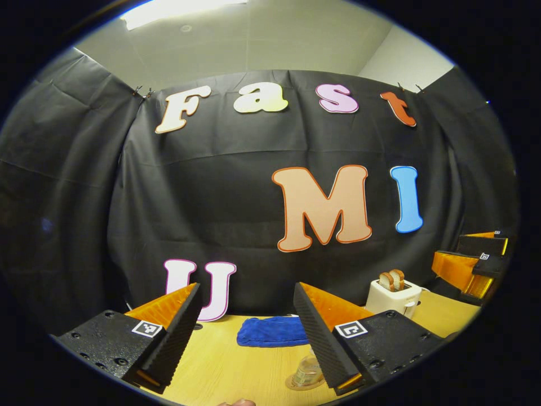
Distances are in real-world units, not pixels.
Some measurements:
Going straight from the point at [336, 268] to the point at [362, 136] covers 597 millimeters.
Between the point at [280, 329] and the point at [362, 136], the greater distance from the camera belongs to the point at [362, 136].
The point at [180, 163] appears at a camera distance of 647 millimeters.
